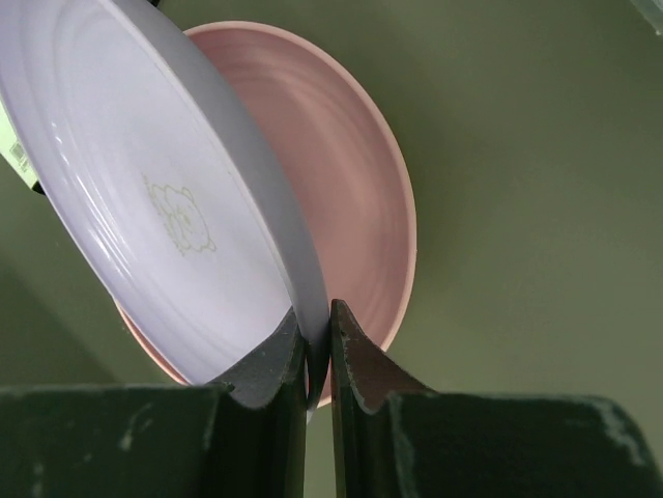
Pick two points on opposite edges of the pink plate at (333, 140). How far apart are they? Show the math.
Actual size ≈ 14.4 cm
Edge pixels: (257, 24), (407, 302)
Size in the image = sqrt((407 - 257)^2 + (302 - 24)^2) = 316 px
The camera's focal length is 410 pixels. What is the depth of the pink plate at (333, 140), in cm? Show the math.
Distance from the camera = focal length * actual size / size in the image = 410 * 14.4 / 316 = 18.7 cm
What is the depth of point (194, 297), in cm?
20.5
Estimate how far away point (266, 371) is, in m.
0.08
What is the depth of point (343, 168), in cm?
20.4
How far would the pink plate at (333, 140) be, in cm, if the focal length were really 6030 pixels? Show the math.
Distance from the camera = focal length * actual size / size in the image = 6030 * 14.4 / 316 = 274.8 cm
